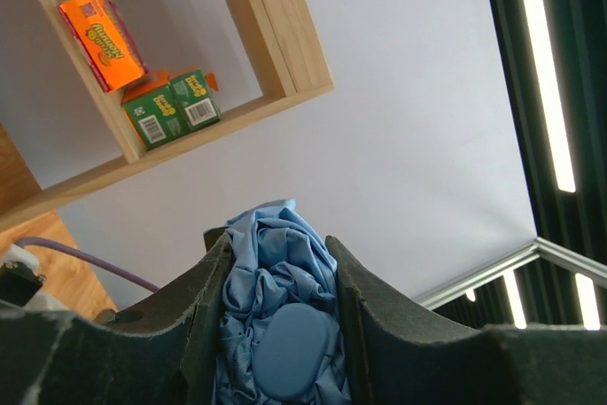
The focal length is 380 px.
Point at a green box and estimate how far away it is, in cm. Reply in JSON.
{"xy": [201, 112], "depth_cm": 51.8}
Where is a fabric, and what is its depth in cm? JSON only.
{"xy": [282, 274], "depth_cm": 10.8}
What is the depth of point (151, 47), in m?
0.682
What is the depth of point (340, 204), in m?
0.820
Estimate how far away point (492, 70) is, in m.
0.804
